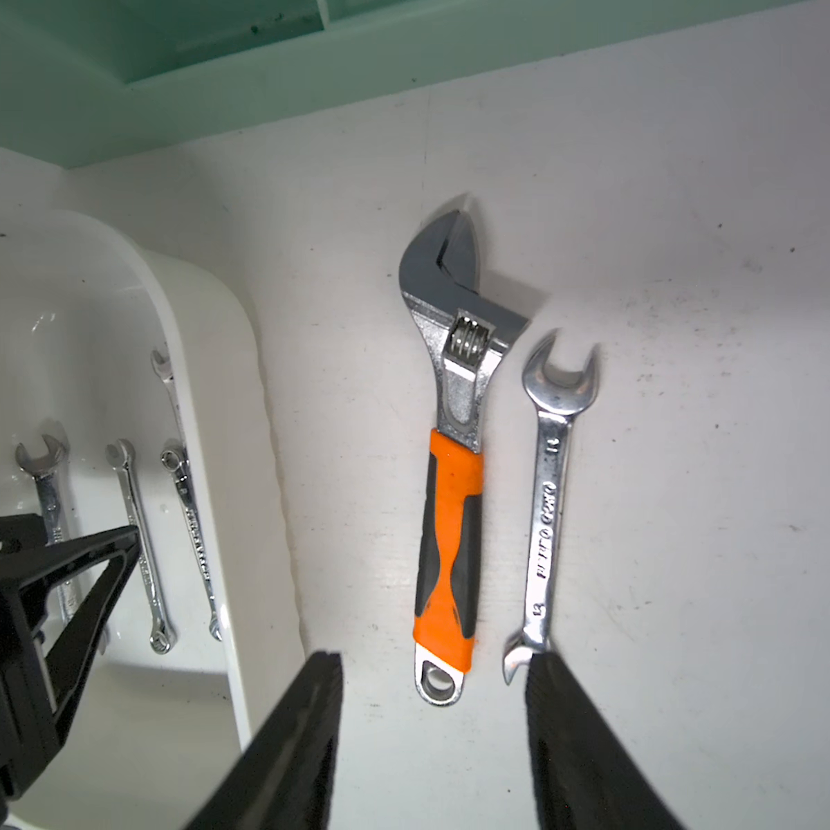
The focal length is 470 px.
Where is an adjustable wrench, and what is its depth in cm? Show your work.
Pixel: (469, 330)
Endpoints: (460, 211), (475, 621)
Apparent span = sqrt((475 - 460)^2 + (621 - 211)^2) = 410 px
True span: about 16.0 cm
Depth = focal length * true span / apparent span = 470 * 16.0 / 410 = 18.3 cm
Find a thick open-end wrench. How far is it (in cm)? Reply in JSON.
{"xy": [174, 459], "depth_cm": 23.3}
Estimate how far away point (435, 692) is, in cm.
21.6
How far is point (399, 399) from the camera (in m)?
0.205
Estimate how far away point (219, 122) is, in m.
0.196
